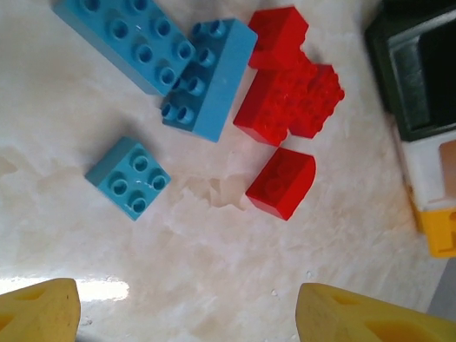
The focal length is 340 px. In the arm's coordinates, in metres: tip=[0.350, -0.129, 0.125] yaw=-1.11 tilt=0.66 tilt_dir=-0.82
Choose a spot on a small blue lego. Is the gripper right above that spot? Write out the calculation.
Small blue lego: at (128, 178)
Where the gripper would land: (62, 191)
Offset right in the picture: about 0.028 m
Offset up in the picture: about 0.007 m
Picture right, in the arm's axes = (cos(yaw), sin(yaw)) = (cos(-1.11), sin(-1.11)) = (0.445, -0.896)
Picture up, in the arm's axes = (-sin(yaw), cos(yaw)) = (0.896, 0.445)
Move = offset right * picture right + offset up * picture up = 0.028 * (0.445, -0.896) + 0.007 * (0.896, 0.445) = (0.019, -0.022) m
New position = tip + move = (0.350, -0.129) + (0.019, -0.022) = (0.369, -0.151) m
Length of the move = sqrt(0.019^2 + (-0.022)^2) = 0.029 m
Lined up (within 0.02 m)? 0.029 >= 0.02, so no
